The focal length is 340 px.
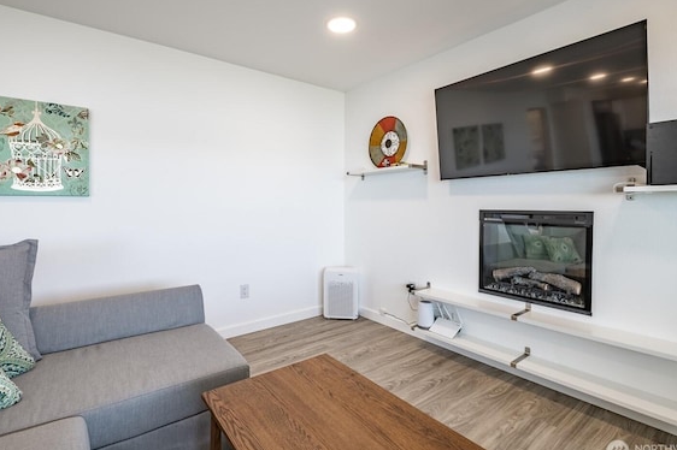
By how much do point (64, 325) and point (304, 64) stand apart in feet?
8.13

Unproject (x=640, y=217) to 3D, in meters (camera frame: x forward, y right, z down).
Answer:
(1.81, 1.58, -0.04)

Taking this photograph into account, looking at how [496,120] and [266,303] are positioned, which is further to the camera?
[266,303]

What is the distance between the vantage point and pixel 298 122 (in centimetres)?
330

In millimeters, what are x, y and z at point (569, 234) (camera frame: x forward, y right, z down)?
(2063, 1385, 50)

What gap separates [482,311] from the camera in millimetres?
2283

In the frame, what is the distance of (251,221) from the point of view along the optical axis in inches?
120

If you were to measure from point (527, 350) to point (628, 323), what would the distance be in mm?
599

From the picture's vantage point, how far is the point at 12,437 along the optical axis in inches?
41.9

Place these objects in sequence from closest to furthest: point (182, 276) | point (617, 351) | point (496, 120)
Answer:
1. point (617, 351)
2. point (496, 120)
3. point (182, 276)

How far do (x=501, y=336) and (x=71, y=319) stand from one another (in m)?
2.62

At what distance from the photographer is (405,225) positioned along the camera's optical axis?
3.07 meters

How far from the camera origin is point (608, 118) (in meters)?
1.79

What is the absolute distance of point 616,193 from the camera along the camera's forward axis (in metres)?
1.88

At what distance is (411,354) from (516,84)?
6.72ft

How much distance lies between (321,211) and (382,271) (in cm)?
88

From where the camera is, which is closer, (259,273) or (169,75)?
(169,75)

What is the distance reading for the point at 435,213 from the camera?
2.81 metres

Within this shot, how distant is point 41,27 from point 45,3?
0.20m

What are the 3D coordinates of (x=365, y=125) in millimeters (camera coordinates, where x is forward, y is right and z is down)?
(3413, 274, -1017)

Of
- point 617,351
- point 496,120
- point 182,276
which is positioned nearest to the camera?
point 617,351

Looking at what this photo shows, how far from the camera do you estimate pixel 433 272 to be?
2.85 m

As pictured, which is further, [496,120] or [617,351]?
[496,120]
